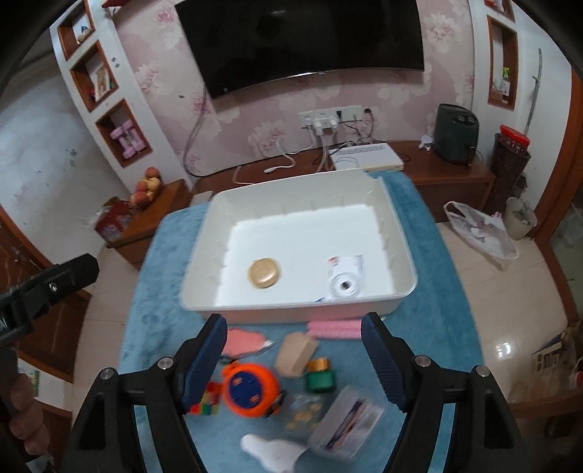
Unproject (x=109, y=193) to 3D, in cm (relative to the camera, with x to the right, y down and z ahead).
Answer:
(-191.7, -65.5, 167.3)

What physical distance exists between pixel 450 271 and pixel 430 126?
1.198 metres

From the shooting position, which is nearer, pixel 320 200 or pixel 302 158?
pixel 320 200

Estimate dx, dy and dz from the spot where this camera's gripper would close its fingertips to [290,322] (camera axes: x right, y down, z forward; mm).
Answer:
(-7, 59, 188)

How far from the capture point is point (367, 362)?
0.269m

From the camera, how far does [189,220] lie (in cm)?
53.3

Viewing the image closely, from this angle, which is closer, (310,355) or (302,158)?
(310,355)

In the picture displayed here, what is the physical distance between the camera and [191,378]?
2.62 inches

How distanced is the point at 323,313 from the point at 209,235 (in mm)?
244

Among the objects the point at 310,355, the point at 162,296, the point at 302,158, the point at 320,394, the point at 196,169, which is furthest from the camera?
the point at 196,169

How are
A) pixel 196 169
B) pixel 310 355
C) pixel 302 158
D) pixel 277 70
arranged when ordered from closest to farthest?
pixel 310 355
pixel 277 70
pixel 302 158
pixel 196 169

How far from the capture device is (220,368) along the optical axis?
0.305 metres

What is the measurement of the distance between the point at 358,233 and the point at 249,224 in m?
0.226

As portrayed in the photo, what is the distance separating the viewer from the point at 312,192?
0.412 meters

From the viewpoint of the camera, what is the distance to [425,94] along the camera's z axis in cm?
84.2

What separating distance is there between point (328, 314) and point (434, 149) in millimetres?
1228

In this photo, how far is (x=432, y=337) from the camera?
0.859 ft

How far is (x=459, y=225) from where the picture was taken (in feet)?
3.444

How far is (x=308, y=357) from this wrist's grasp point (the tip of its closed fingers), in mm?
170

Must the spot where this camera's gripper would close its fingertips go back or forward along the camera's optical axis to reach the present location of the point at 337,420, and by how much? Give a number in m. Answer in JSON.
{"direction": "forward", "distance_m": 0.063}

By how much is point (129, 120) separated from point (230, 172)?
727mm

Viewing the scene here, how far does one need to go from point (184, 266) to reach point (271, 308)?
282mm

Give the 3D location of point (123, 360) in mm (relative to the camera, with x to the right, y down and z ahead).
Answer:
(-365, 220, 336)

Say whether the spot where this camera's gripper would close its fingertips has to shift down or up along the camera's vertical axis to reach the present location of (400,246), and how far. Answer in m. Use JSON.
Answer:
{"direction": "up", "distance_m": 0.051}

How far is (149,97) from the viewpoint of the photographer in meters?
0.792

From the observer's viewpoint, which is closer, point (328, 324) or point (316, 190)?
point (328, 324)

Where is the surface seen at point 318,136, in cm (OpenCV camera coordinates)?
(12.9, -66.5, 111.3)
